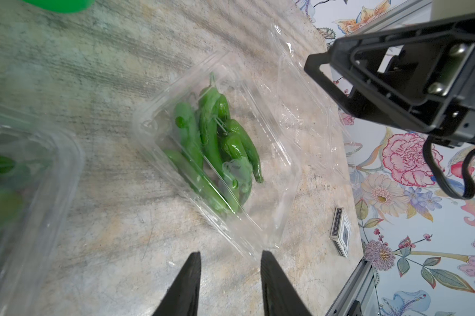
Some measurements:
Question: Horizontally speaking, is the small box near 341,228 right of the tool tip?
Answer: Yes

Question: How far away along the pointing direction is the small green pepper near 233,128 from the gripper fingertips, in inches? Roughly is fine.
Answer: 5 inches

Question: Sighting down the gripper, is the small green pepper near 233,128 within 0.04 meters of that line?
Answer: Yes

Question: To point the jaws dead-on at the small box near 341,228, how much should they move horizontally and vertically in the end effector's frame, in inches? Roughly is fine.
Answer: 10 inches to the right, 10 inches down

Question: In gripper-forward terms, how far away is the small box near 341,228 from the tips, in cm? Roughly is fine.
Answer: 26 centimeters

